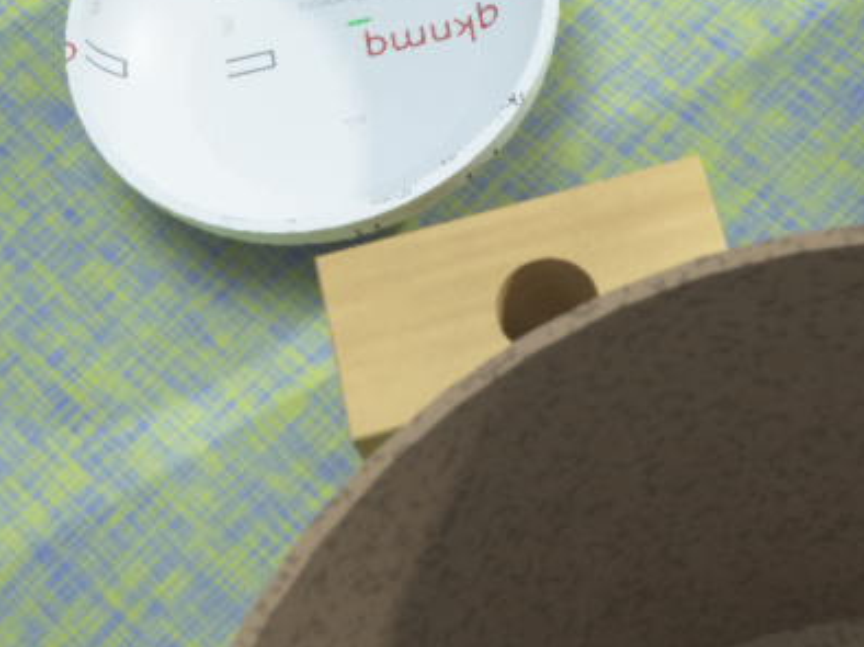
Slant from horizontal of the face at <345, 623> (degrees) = 81°
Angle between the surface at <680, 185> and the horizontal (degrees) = 0°
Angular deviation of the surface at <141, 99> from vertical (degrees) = 48°
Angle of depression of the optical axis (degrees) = 64°
